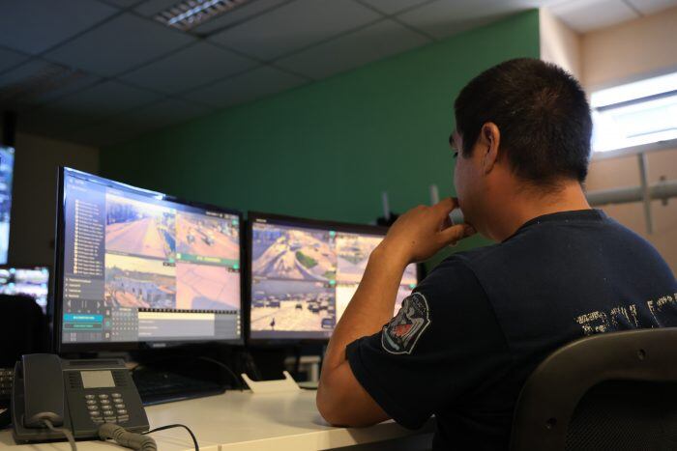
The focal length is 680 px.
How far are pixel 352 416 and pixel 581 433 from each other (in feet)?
1.20

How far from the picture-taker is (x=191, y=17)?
3633 mm

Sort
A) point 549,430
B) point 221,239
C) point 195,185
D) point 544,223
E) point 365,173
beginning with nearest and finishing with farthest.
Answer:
1. point 549,430
2. point 544,223
3. point 221,239
4. point 365,173
5. point 195,185

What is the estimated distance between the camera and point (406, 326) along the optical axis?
93 cm

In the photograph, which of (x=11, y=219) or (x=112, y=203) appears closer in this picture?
(x=112, y=203)

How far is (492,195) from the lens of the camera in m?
1.09

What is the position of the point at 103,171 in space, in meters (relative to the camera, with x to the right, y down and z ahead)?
(-2.10, -0.49, 6.05)

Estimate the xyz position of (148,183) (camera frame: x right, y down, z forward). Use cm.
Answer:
(-159, -36, 566)

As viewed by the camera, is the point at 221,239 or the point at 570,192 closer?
the point at 570,192

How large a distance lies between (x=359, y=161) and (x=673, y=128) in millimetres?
2072

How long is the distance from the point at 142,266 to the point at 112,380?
0.40 m

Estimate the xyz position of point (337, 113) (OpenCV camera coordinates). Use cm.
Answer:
(-1, -72, 433)

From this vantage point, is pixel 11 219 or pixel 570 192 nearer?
pixel 570 192

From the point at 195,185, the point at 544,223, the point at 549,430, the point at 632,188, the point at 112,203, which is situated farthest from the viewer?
the point at 195,185

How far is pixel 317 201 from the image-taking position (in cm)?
439

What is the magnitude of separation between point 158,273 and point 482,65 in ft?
8.55

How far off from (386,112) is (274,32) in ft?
2.67

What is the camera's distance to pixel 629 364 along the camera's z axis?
2.47ft

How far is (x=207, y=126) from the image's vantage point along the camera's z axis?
522 centimetres

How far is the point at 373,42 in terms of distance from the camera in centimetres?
386

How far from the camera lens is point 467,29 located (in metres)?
3.68

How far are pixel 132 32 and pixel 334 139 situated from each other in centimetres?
136

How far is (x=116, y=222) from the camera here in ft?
4.51
